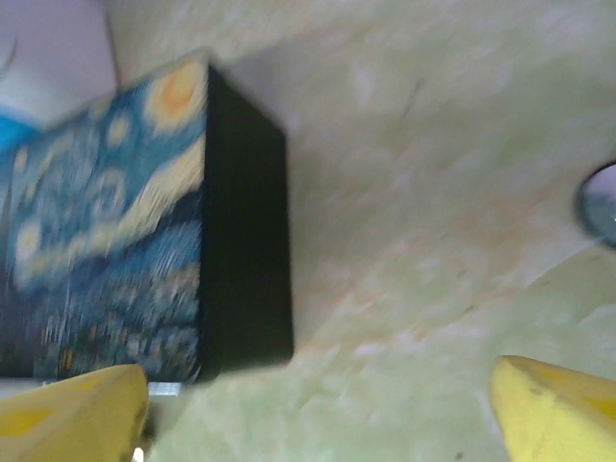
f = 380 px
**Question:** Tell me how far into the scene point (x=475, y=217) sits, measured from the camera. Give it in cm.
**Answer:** 20.4

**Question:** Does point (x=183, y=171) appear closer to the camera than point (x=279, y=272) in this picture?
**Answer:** Yes

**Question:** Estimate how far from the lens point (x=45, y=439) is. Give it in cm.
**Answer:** 6.2

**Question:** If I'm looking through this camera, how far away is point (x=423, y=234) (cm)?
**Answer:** 21.5

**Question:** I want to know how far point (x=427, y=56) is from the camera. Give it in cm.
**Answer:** 23.8

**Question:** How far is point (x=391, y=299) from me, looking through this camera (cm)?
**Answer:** 21.5

